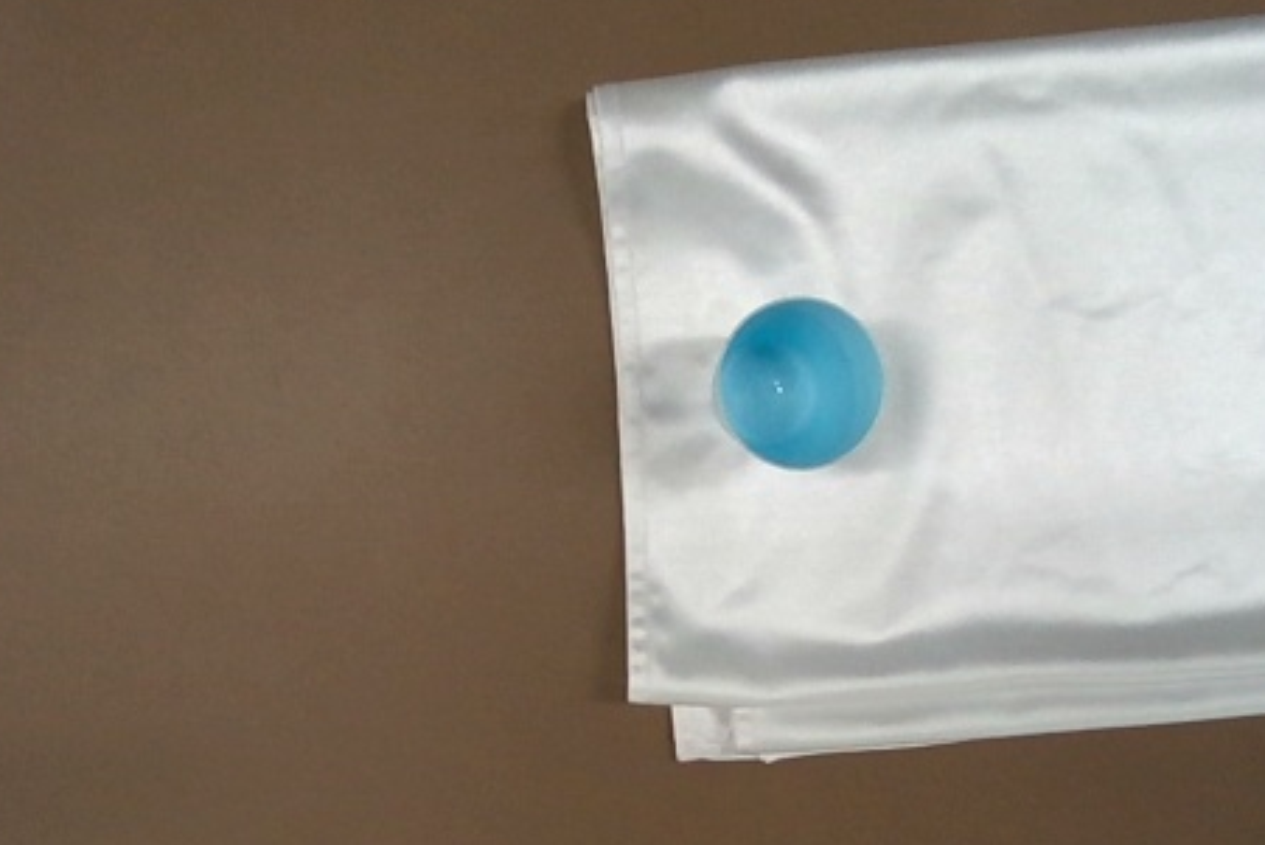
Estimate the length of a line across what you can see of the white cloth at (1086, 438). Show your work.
Actual size ≈ 34.9 cm
Edges: (1051, 41), (1112, 723)
Apparent size = √((1112 − 1051)² + (723 − 41)²) = 685 px
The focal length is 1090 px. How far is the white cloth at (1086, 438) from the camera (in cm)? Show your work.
Depth = focal length × actual size ÷ apparent size = 1090 × 34.9 ÷ 685 = 55.5 cm
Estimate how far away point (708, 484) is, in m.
0.568
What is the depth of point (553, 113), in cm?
55.1
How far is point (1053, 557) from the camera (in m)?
0.566
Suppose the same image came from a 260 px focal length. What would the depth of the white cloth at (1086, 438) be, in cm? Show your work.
Depth = focal length × actual size ÷ apparent size = 260 × 34.9 ÷ 685 = 13.2 cm
